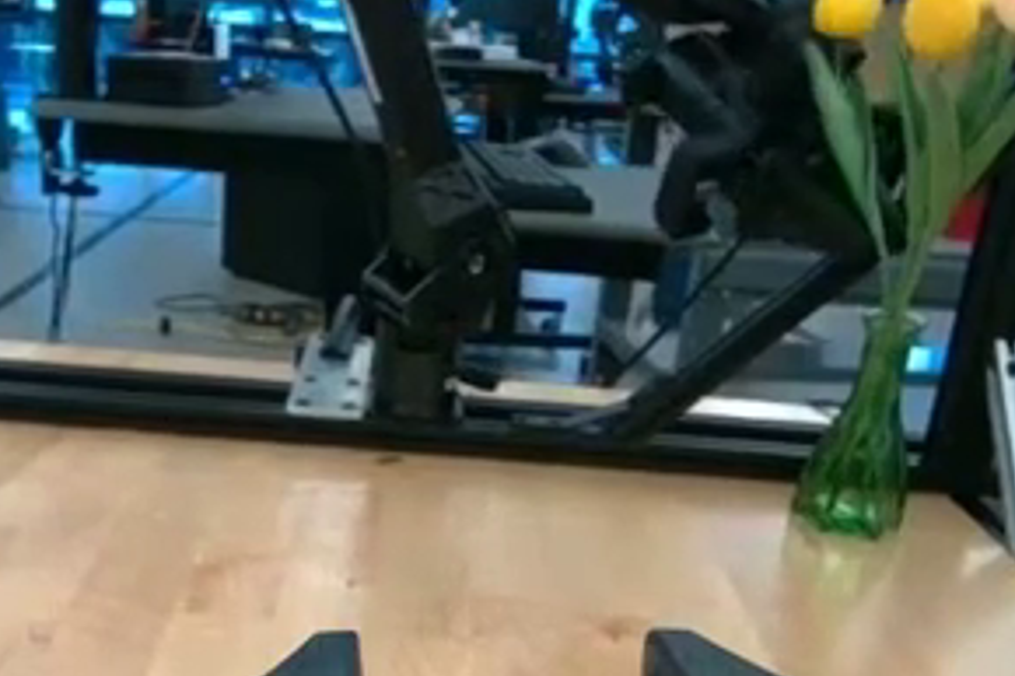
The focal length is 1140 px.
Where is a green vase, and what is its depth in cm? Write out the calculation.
Location: (852, 495)
Edges: (844, 535), (881, 314)
Apparent size = sqrt((881 - 844)^2 + (535 - 314)^2) = 224 px
Physical size: about 13.3 cm
Depth = focal length * physical size / apparent size = 1140 * 13.3 / 224 = 67.7 cm
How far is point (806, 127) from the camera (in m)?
0.656
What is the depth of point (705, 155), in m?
0.659
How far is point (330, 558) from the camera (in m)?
0.605
